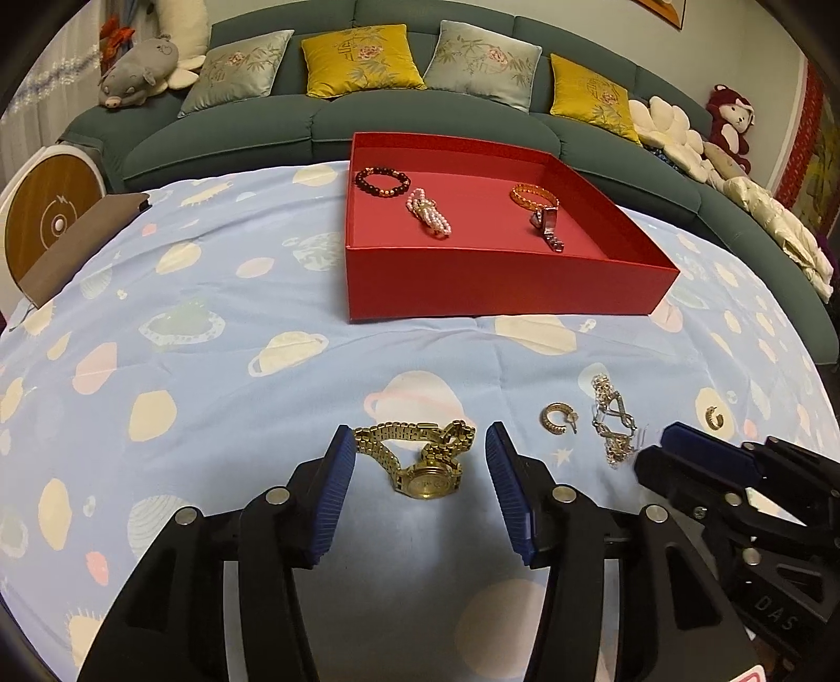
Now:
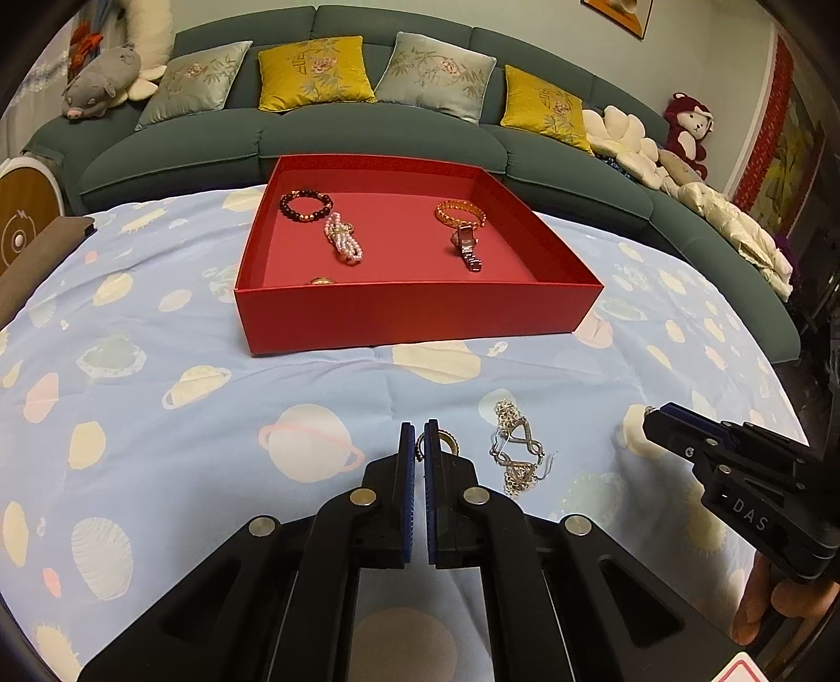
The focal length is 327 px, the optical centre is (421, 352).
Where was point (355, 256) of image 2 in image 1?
[445, 230]
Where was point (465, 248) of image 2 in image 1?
[546, 229]
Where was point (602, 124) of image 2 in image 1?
[648, 114]
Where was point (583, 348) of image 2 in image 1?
[658, 330]
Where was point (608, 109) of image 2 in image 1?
[653, 100]
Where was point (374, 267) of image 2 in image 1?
[463, 242]
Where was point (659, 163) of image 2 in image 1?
[704, 156]
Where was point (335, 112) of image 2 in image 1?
[387, 98]
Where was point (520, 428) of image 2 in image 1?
[615, 402]
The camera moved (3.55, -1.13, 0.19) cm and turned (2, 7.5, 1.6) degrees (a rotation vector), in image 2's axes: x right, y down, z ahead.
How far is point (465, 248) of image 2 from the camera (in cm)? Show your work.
Same point in image 1: (546, 229)
Lens distortion: too large to triangulate
Estimated depth ≈ 27.9 cm
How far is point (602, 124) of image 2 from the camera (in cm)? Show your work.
Same point in image 1: (648, 114)
Lens distortion: too large to triangulate
Estimated depth ≈ 109.8 cm
